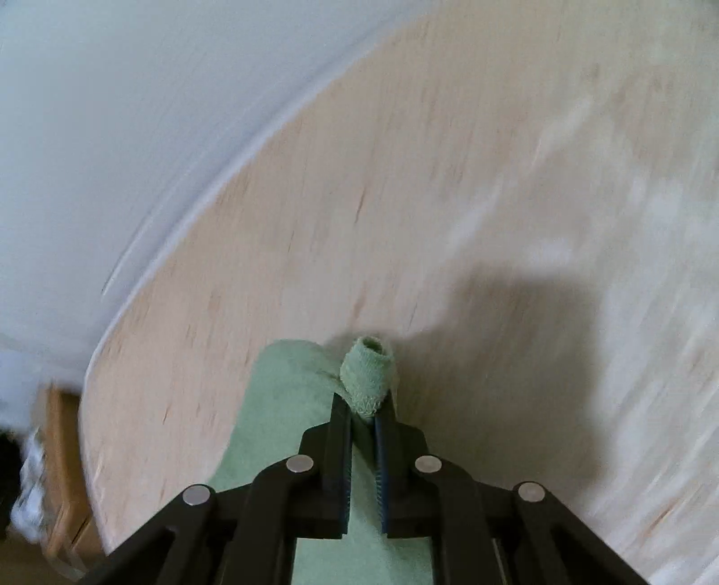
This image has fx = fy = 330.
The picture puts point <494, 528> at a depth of 2.1 inches.
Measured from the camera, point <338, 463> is 2.6 inches away.
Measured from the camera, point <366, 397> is 3.8 inches away.
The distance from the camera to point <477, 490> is 2.2 inches.
